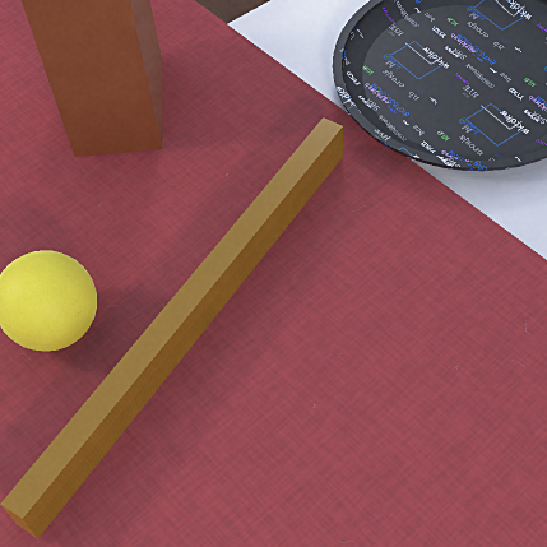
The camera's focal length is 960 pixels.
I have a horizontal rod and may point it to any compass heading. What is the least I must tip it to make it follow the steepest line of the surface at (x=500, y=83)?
0°
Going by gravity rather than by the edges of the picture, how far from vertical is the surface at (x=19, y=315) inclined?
38°
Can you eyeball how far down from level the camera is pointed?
55°
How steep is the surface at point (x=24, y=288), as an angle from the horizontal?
21°
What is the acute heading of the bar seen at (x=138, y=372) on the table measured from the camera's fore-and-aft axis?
38°
